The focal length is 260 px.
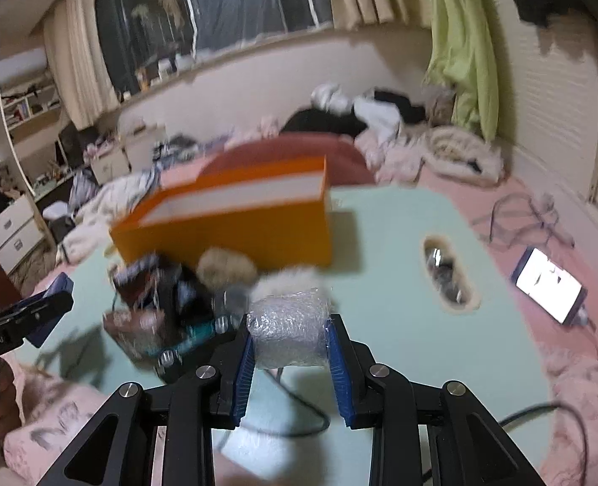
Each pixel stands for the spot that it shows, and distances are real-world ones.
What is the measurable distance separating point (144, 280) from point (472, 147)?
92.8cm

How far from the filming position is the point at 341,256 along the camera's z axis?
0.781 ft

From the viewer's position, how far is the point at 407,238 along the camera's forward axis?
0.806ft

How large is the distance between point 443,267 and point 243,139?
1.25 metres

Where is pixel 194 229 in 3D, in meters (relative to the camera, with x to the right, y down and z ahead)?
(-0.090, -0.012, 0.213)

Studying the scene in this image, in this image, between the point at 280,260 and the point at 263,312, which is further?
the point at 280,260

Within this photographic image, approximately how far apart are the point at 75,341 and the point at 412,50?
62.86 inches

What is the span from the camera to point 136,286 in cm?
20.1

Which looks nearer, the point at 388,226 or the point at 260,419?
the point at 260,419

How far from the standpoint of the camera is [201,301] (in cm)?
16.3

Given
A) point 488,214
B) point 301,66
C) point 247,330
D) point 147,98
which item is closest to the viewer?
point 247,330

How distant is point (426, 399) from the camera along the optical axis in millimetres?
63

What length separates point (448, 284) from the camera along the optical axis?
18.5 cm

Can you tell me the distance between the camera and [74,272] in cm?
31.9

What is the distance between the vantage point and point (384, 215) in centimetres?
29.2

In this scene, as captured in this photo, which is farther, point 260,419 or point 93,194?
point 93,194

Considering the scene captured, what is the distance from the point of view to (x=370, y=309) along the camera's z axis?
179 mm

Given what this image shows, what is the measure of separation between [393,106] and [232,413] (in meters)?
1.18

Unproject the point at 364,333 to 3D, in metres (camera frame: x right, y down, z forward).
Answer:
(0.044, 0.060, 0.162)

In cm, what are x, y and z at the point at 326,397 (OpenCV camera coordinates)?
(1.6, 8.6, 12.7)

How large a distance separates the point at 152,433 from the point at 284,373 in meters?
0.10

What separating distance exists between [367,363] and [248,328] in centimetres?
5.5

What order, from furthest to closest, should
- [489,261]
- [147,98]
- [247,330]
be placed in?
[147,98]
[489,261]
[247,330]
